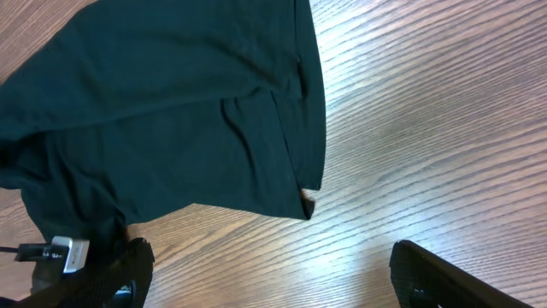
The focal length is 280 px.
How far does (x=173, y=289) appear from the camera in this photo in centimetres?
42.6

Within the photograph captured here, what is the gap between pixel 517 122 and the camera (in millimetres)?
252

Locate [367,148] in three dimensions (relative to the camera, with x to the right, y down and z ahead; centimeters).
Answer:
(10.3, -0.5, 29.5)

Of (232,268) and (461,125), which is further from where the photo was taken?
(232,268)

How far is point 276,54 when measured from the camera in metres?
0.29

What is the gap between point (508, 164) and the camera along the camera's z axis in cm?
26.2

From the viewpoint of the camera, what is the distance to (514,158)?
260mm

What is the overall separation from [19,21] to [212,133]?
32.1 centimetres

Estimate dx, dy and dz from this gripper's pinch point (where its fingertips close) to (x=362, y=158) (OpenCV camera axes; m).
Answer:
(0.099, -0.029, 0.204)

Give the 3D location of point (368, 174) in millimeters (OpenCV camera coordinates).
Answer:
(106, 23, 301)

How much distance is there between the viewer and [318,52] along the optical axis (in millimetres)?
284

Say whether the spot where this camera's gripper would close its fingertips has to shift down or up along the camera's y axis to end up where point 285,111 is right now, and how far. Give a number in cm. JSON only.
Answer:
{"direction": "up", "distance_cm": 8.0}

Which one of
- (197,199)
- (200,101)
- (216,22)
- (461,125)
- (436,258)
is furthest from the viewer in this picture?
(197,199)

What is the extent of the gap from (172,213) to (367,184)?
26.4 cm

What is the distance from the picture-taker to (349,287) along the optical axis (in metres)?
0.34

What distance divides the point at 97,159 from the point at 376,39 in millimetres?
393

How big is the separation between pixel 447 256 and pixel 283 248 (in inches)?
7.29

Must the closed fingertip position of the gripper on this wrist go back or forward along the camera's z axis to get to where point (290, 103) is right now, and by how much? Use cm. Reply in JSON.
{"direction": "forward", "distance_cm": 20.8}

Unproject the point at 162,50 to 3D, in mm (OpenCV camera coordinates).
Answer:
(-127, -120, 323)

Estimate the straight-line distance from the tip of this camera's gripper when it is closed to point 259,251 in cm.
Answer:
28.8

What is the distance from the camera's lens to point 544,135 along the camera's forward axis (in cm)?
24.9

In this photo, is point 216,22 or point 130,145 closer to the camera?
point 216,22

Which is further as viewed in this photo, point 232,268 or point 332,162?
point 232,268

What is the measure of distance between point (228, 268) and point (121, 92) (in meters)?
0.27

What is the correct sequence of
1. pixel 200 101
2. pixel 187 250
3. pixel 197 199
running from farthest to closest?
pixel 187 250 → pixel 197 199 → pixel 200 101

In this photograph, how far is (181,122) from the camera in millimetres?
345

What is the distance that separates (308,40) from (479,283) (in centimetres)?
26.1
